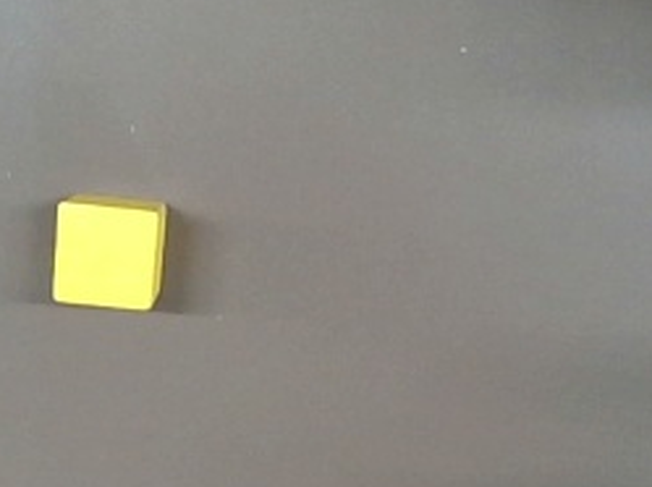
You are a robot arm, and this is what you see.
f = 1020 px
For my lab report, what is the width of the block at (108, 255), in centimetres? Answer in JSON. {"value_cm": 6}
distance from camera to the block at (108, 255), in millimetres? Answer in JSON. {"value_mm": 495}
